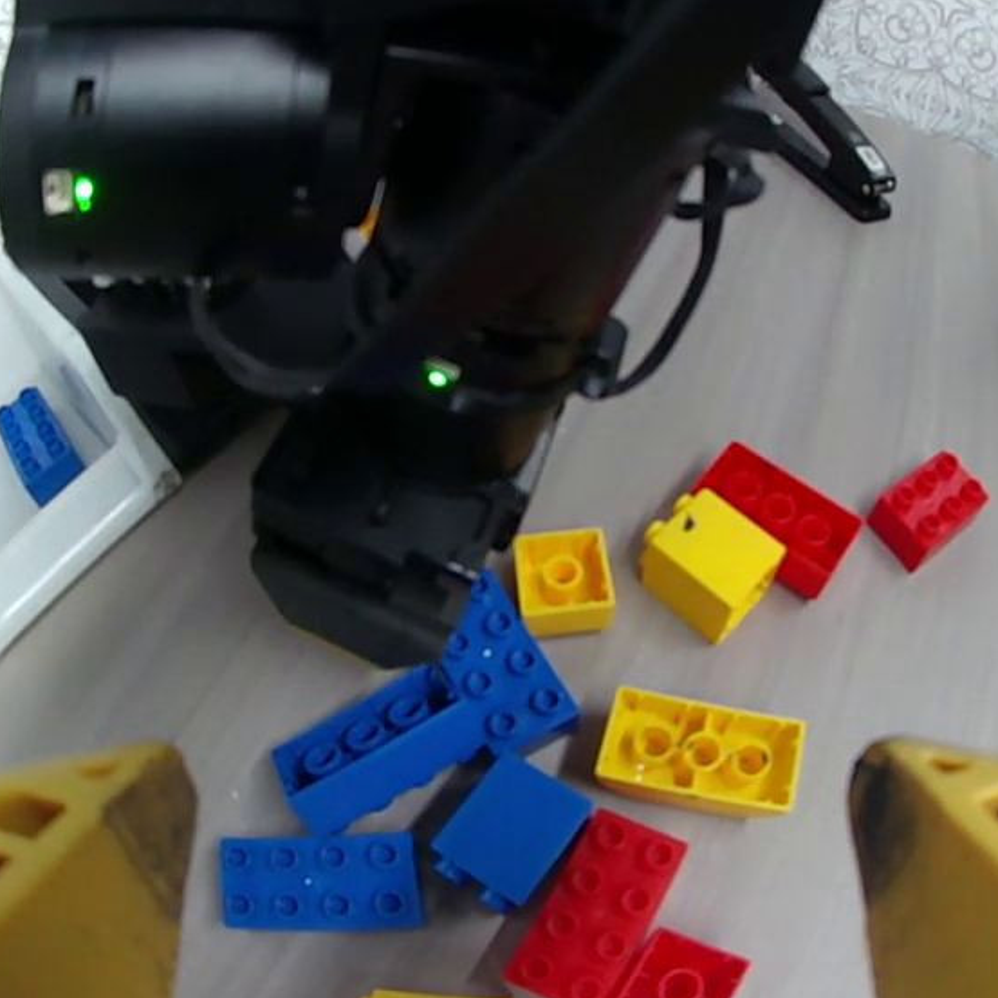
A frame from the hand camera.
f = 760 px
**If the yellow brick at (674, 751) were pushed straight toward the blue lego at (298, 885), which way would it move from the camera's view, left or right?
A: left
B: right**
A

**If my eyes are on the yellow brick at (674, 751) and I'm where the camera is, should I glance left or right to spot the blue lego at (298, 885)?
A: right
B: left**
B

